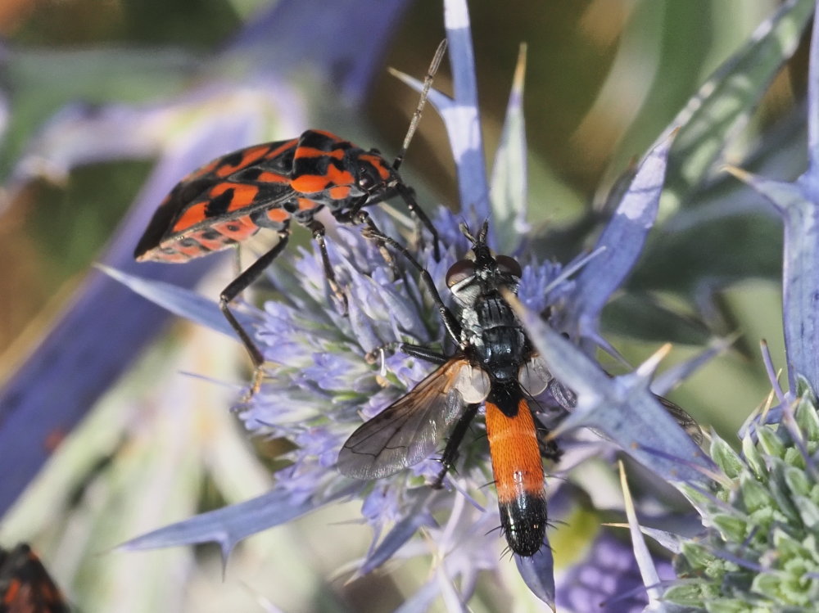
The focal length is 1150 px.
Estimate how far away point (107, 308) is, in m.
0.05
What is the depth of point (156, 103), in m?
0.05
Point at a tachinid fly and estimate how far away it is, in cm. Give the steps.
Location: (465, 390)
Edges: (468, 231), (509, 547)
Size in pixels = sqrt((509 - 468)^2 + (547 - 231)^2) = 319 px
True size ≈ 1.1 cm
Distance = focal length * true size / size in pixels = 1150 * 1.1 / 319 = 4.0 cm
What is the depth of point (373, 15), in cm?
5.4
